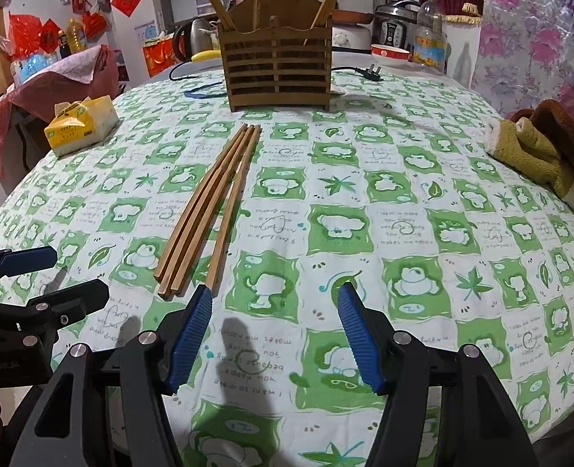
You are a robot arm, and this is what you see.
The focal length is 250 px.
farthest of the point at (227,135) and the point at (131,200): the point at (227,135)
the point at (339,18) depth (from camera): 60 centimeters
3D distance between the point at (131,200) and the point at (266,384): 20 centimeters
